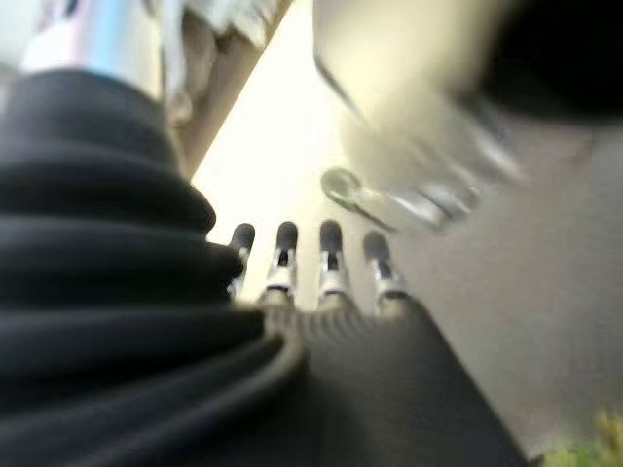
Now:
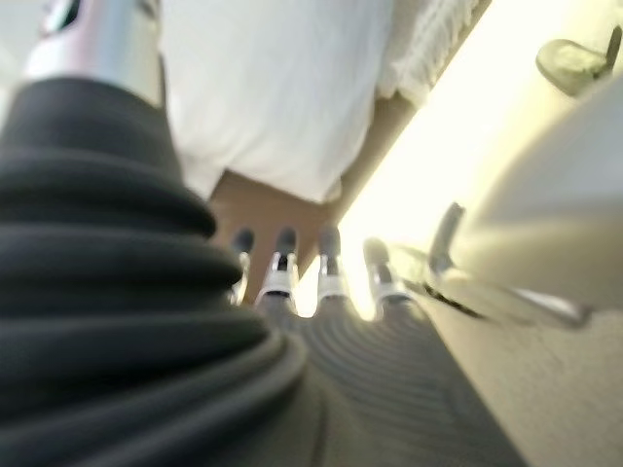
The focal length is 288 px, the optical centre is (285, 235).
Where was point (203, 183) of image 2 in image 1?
hidden
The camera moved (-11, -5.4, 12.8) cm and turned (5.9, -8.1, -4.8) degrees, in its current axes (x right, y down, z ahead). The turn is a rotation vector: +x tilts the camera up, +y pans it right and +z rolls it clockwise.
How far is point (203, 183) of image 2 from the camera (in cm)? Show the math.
In image 1: hidden, so can't triangulate
Estimated depth ≈ 37.2 cm
